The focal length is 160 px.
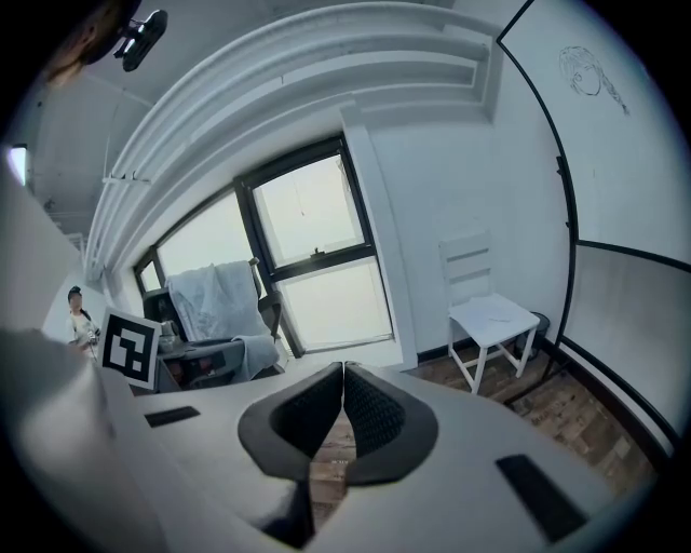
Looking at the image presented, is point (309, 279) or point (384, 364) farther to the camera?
point (309, 279)

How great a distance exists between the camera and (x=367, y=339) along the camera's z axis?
4.674ft

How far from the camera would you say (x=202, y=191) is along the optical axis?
102.7 cm

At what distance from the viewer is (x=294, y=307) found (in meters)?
1.42

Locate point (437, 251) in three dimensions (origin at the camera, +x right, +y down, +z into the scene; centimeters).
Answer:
(56.0, -16.6, 89.9)

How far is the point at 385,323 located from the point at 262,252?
3.952 ft

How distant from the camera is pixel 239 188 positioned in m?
1.10

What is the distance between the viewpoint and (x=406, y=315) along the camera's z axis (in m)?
0.98

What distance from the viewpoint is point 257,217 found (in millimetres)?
1201

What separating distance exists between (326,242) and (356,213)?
1.047ft

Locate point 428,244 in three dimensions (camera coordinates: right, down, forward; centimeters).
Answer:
(49.4, -20.2, 89.7)

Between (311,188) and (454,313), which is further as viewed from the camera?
(311,188)

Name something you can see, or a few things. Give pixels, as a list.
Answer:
- garment (217, 297)

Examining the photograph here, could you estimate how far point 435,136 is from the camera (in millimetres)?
730

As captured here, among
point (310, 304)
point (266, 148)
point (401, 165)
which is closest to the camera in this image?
point (401, 165)

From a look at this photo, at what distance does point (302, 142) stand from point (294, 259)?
91.2 centimetres

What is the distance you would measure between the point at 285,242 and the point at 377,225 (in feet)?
2.55

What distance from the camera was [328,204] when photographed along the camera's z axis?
1.17m
